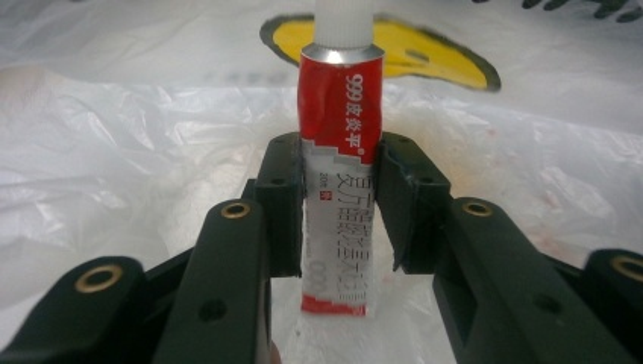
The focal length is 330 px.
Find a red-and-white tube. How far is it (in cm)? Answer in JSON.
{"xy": [340, 64], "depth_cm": 8.9}
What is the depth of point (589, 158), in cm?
20.6
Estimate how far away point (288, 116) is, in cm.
22.6
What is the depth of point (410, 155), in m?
0.095
